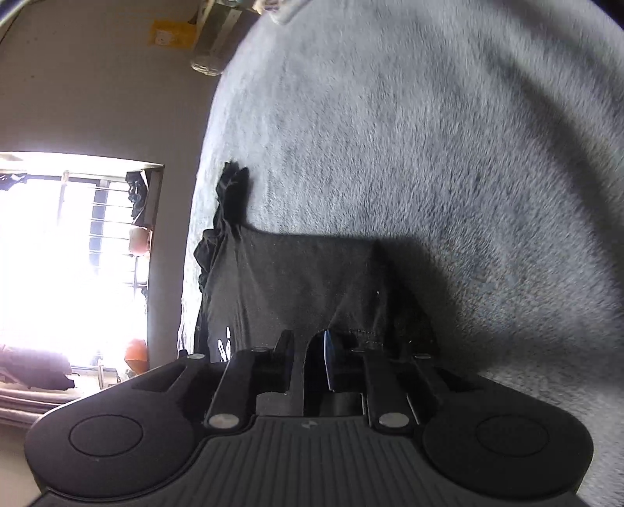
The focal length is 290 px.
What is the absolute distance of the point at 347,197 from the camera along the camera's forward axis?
0.194m

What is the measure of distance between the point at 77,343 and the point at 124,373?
2.109 feet

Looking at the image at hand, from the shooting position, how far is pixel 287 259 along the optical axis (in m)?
0.253

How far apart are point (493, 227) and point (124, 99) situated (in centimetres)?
177.7

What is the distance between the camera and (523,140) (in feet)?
0.295

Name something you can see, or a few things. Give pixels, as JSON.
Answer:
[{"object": "bright barred window", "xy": [78, 254]}]

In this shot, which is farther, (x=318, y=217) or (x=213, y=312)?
(x=213, y=312)

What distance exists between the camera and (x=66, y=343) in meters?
1.739

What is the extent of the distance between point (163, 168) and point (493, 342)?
166.2cm

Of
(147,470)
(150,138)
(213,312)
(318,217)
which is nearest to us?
(147,470)

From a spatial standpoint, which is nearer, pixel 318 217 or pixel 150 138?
pixel 318 217

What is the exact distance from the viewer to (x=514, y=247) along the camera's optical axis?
9.7 centimetres

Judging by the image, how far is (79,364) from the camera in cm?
181.5

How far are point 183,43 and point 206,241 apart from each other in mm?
1443

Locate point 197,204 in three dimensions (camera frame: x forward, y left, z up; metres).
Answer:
(0.792, 0.329, 0.184)

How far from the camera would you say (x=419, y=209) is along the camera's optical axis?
0.464 ft

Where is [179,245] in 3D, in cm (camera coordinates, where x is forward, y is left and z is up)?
(150.9, 72.9, 12.4)

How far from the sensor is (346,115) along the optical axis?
0.202 meters
